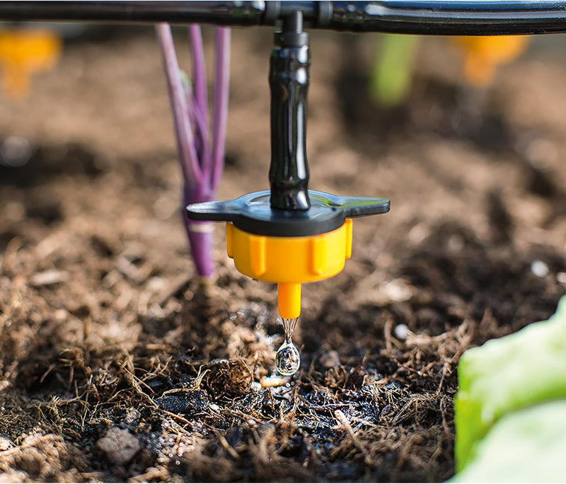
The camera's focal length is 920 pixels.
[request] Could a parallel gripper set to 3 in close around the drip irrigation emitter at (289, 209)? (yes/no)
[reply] yes
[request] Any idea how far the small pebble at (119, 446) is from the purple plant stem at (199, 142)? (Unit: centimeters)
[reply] 7.6
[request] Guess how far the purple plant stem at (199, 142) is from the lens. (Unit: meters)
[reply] 0.213
